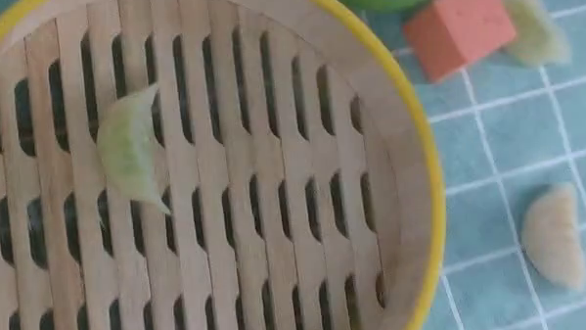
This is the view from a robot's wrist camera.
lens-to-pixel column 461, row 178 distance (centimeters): 47.3
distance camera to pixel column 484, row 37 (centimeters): 45.2
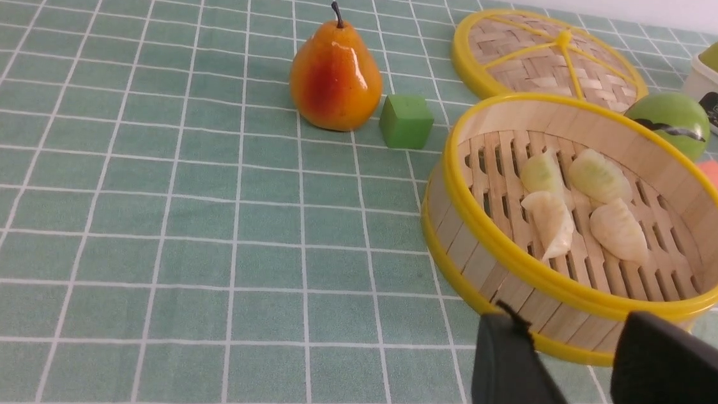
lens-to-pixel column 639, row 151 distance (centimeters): 49.8
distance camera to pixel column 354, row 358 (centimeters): 35.8
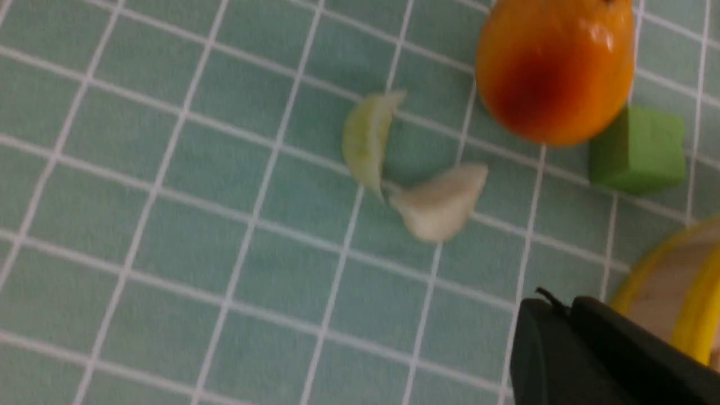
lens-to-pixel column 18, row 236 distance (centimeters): 23.5
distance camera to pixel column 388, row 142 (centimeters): 28.0
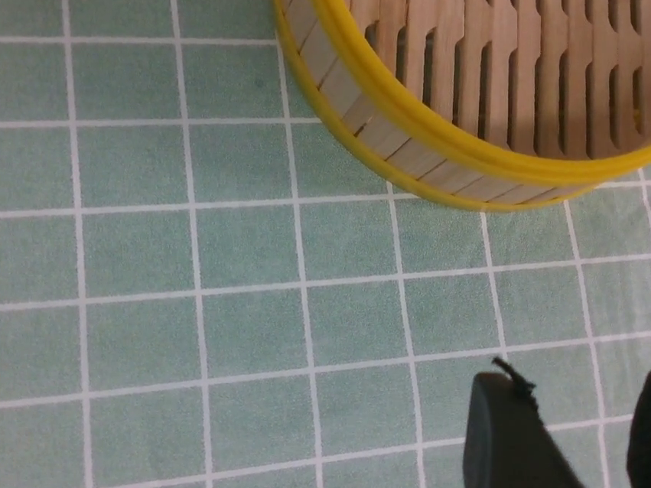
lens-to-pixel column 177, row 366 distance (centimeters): 29.8
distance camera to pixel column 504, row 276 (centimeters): 34.6
